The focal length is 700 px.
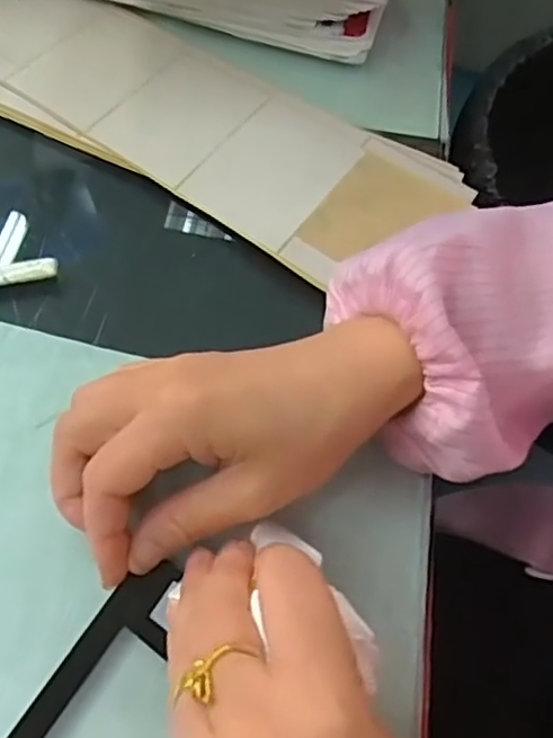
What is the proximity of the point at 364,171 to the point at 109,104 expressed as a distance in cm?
15.4

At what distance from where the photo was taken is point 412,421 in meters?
0.289

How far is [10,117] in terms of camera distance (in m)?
0.380

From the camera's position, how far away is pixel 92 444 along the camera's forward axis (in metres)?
0.270

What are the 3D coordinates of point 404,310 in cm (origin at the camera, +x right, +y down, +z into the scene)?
(4.8, -2.4, 27.4)

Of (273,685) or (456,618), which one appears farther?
(456,618)

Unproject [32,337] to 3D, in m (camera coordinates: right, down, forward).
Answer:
(-0.118, -0.015, 0.329)

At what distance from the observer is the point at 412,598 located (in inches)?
11.90

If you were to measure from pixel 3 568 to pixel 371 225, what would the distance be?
0.238 m

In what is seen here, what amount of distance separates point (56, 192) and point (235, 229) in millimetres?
100

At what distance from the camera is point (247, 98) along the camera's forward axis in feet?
1.306

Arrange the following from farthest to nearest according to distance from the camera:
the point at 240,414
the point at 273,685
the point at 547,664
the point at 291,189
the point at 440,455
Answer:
1. the point at 547,664
2. the point at 291,189
3. the point at 440,455
4. the point at 240,414
5. the point at 273,685

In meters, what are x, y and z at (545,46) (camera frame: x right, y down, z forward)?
(0.309, -0.372, 0.796)

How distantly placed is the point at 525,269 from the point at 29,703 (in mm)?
261

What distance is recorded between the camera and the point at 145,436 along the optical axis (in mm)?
251

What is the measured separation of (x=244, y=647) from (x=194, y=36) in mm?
361

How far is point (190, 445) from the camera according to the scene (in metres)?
0.251

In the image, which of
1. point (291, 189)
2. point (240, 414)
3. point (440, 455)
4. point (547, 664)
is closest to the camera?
point (240, 414)

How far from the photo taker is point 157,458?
0.830 ft

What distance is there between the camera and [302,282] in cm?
35.2

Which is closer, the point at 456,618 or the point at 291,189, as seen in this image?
the point at 291,189

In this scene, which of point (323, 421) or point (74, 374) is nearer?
point (323, 421)
